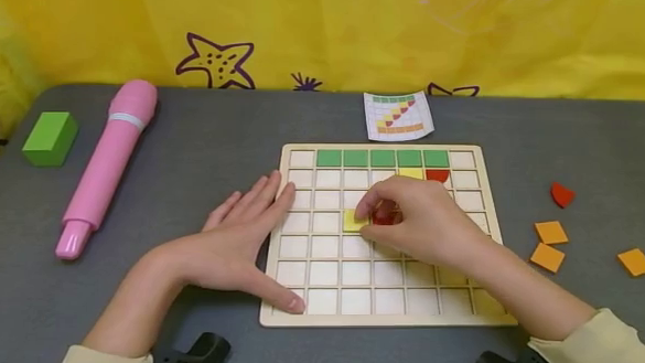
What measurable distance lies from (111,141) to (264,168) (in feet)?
0.52

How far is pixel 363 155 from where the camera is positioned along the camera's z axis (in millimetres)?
569

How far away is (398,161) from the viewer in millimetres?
563

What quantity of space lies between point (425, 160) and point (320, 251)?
0.17 meters

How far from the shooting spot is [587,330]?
13.83 inches

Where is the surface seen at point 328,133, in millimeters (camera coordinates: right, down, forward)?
(8, -62, 591)

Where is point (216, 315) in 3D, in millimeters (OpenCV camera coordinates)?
(-89, 126, 460)

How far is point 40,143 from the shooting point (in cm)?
56.1

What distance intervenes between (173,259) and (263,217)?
0.10 metres

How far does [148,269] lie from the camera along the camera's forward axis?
0.42 m

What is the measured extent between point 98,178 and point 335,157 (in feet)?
0.78

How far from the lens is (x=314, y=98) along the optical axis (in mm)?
629

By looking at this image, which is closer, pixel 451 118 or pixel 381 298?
pixel 381 298

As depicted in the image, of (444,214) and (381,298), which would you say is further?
(381,298)

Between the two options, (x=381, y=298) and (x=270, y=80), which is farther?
(x=270, y=80)

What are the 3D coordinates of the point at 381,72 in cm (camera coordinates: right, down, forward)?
(7.2, -14.9, 61.3)

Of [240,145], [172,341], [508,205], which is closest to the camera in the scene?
[172,341]

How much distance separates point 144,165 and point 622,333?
18.96 inches

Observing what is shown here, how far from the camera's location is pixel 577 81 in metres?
0.60

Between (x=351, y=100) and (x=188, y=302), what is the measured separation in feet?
1.02

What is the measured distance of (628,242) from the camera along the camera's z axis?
0.49m

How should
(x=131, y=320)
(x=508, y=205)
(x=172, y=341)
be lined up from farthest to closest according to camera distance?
(x=508, y=205), (x=172, y=341), (x=131, y=320)

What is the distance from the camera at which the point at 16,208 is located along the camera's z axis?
54.7cm
